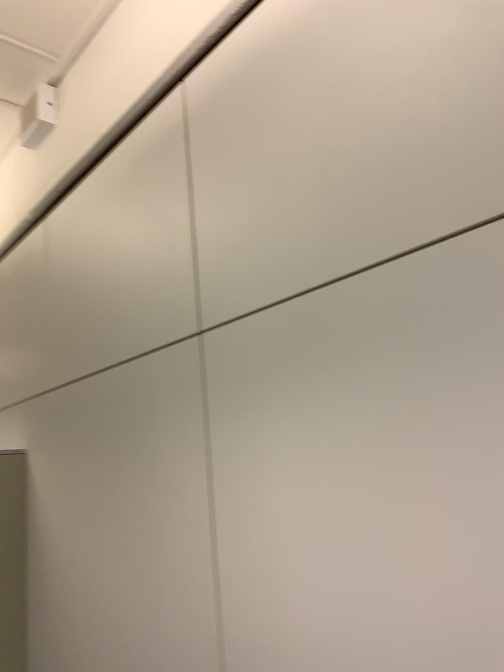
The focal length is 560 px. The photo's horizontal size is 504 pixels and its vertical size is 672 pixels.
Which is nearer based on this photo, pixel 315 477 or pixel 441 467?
pixel 441 467

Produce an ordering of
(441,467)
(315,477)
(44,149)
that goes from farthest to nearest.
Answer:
(44,149), (315,477), (441,467)

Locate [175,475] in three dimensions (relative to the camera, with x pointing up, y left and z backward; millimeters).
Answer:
(-441, 226, -1688)

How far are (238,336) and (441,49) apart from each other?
814mm

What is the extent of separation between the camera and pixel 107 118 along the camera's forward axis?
224 centimetres

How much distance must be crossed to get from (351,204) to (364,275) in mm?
174

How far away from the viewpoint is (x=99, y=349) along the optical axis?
217cm

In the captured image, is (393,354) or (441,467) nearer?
(441,467)

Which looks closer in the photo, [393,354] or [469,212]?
[469,212]

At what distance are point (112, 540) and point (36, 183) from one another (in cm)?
190

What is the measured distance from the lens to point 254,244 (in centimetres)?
150

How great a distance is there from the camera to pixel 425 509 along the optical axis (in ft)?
3.39

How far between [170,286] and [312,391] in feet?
2.35

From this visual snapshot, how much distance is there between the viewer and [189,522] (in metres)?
1.62

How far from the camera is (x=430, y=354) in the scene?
1.05 metres

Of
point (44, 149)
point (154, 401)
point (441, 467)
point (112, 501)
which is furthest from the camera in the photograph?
point (44, 149)

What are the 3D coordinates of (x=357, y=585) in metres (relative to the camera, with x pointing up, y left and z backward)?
(-0.52, -0.22, -1.13)

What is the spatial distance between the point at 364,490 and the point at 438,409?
24 centimetres

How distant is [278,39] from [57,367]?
1.64 metres

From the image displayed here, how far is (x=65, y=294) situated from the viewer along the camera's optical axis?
2.47 meters

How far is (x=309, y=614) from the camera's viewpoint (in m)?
1.23

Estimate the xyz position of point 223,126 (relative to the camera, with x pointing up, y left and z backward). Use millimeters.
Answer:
(603, 82, -1665)

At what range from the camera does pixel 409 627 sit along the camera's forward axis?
1.04 metres
